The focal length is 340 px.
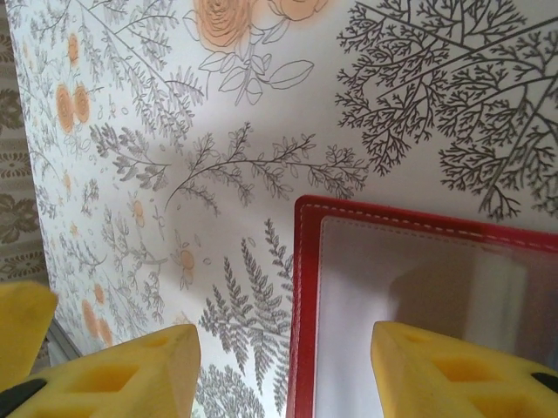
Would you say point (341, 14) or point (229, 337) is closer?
point (341, 14)

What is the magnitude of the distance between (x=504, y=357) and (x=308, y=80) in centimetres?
9.5

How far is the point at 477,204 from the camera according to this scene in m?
0.087

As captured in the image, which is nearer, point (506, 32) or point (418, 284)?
point (506, 32)

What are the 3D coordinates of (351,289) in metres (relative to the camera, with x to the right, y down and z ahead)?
(0.024, 0.028, 0.116)

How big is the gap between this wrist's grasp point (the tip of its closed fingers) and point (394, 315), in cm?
3.8

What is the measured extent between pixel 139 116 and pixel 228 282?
0.112 m

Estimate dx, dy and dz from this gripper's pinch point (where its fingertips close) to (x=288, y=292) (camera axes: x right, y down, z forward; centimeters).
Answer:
(0.2, -0.1, 4.7)

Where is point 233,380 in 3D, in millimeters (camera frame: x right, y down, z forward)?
(-26, 92, 180)

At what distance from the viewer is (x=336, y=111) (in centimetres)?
11.0

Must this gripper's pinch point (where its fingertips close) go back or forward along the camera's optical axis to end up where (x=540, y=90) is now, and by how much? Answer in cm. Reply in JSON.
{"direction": "back", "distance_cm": 1.9}

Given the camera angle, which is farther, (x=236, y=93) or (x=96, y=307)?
(x=96, y=307)

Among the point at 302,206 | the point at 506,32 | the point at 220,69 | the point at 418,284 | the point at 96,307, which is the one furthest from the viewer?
the point at 96,307

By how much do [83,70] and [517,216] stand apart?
10.89 inches

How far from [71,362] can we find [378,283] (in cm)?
8.5

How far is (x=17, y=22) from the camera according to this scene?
327 millimetres

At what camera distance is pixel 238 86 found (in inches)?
5.46

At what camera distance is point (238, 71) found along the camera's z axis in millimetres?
137

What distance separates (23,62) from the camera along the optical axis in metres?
0.342

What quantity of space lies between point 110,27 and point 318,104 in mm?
165

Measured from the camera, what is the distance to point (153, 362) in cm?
6.9

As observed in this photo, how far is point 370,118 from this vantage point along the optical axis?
0.103 m

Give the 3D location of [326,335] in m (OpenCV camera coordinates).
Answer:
(0.017, 0.048, 0.129)

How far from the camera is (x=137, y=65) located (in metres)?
0.191

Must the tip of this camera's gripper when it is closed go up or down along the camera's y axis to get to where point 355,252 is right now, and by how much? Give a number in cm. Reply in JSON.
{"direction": "up", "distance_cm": 2.1}

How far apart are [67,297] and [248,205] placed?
1.141 feet

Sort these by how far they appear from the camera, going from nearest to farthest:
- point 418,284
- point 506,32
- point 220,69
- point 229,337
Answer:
point 506,32 → point 418,284 → point 220,69 → point 229,337
